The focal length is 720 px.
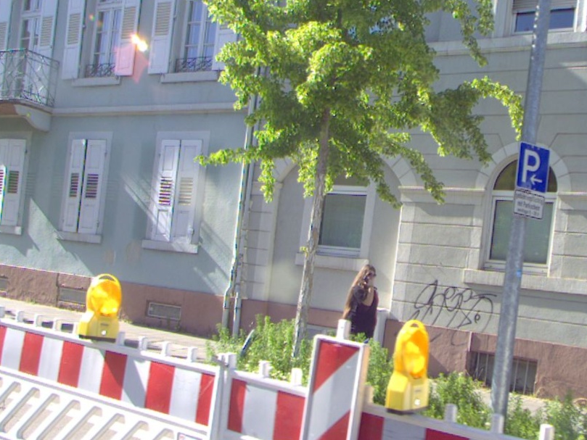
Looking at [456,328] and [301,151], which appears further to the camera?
[456,328]

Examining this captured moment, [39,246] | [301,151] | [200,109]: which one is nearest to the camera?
[301,151]

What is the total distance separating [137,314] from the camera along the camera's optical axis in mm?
14871

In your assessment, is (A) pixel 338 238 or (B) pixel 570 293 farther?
(A) pixel 338 238

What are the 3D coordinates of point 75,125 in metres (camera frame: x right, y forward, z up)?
(-4.78, 16.72, 1.98)

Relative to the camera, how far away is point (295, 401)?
6873 mm

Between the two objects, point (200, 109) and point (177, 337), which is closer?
point (177, 337)

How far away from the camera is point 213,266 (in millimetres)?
13921

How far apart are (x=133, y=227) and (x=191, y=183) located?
1.65 meters

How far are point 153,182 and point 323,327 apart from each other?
4.98m

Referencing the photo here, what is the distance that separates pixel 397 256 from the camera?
11.6 metres

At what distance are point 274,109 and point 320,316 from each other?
4.99 metres

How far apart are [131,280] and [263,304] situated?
3.42m

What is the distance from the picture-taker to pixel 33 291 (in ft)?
55.3

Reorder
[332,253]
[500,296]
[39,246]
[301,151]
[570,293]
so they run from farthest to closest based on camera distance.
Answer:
[39,246]
[332,253]
[500,296]
[570,293]
[301,151]

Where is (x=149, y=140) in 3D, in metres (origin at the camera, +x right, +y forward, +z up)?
(-2.92, 15.32, 1.54)

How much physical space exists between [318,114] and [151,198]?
792 cm

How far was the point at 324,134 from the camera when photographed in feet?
26.6

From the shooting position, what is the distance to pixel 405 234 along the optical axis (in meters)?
11.6

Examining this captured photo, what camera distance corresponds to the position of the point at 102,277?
15656 mm

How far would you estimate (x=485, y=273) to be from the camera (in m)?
10.8

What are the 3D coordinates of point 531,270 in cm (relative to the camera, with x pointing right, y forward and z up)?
(361, 1052, -72)

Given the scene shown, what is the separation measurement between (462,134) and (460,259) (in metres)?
4.32
